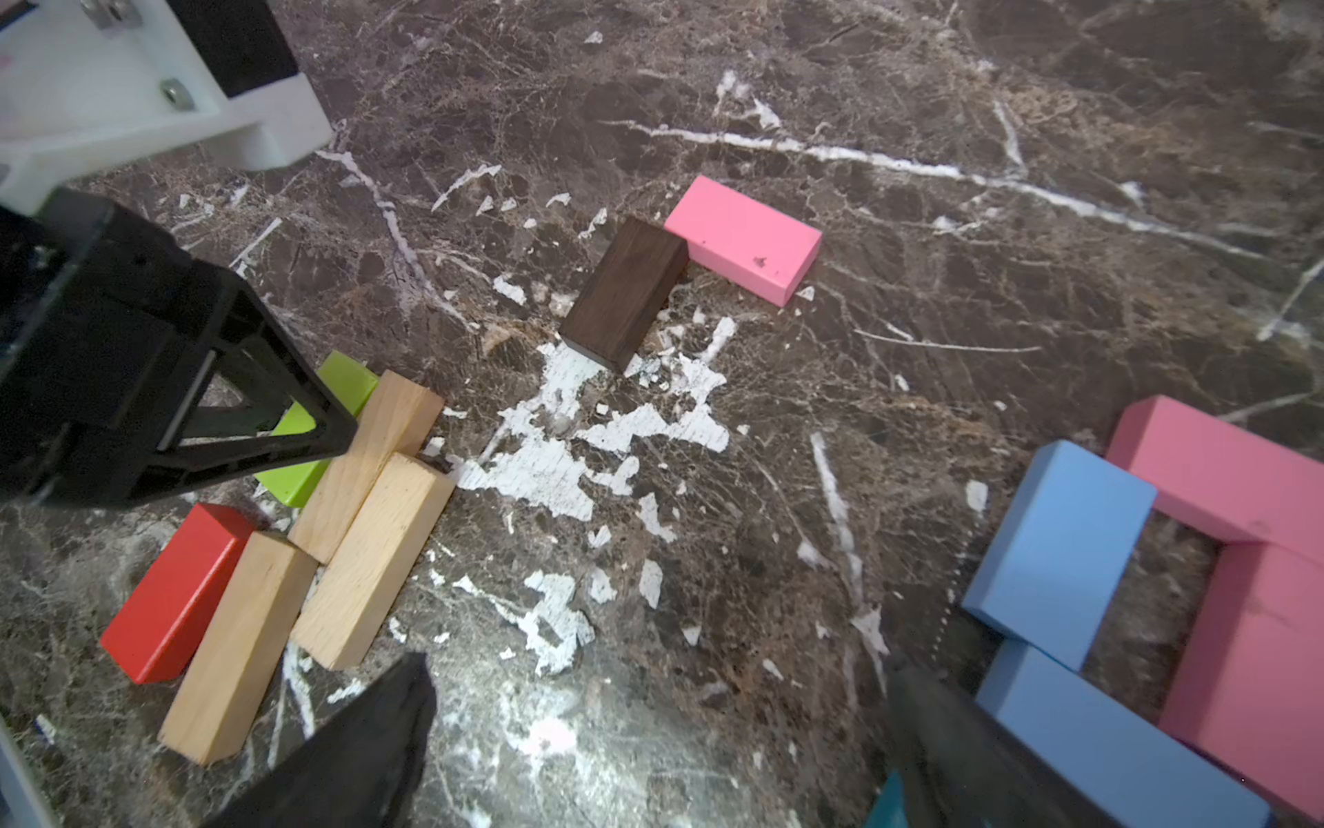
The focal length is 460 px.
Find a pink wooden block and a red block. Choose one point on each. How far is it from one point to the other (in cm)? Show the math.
Pink wooden block: pixel (747, 239), depth ~ 19.2 cm
Red block: pixel (154, 636), depth ~ 18.6 cm
Offset in the image plane ~ 28.3 cm
Depth offset = 19.2 - 18.6 = 0.6 cm
Total distance = sqrt(offset in the image plane**2 + depth offset**2) = sqrt(28.3**2 + 0.6**2) = 28.3 cm
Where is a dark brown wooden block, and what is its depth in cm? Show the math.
Location: (645, 260)
Opposite edges: (587, 356), (664, 230)
Size in pixels = sqrt((664 - 587)**2 + (356 - 230)**2) = 148 px
Real size ~ 6.1 cm
Depth = focal length * real size / size in pixels = 460 * 6.1 / 148 = 19.0 cm
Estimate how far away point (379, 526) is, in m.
0.183
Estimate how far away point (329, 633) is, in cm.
17.5
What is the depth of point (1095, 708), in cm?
13.1
